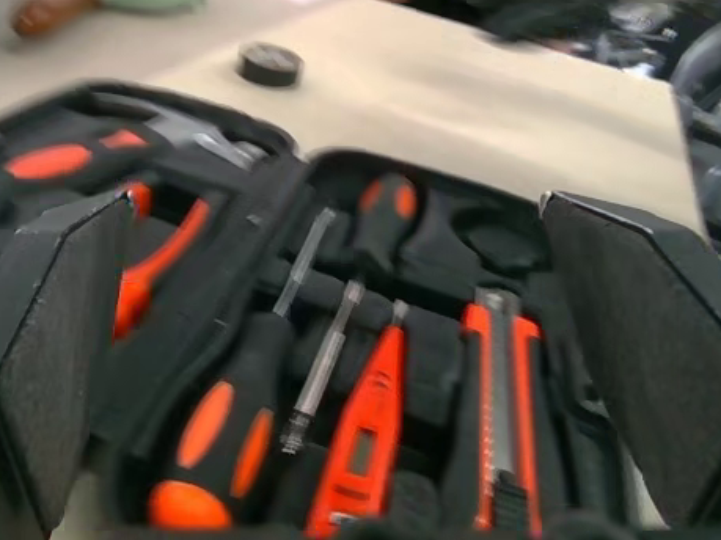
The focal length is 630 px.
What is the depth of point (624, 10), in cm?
35.0
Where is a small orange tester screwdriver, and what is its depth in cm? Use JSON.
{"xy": [365, 441], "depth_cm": 18.9}
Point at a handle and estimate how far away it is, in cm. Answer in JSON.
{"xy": [65, 2], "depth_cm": 50.3}
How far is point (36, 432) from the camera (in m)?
0.065
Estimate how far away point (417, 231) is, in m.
0.296
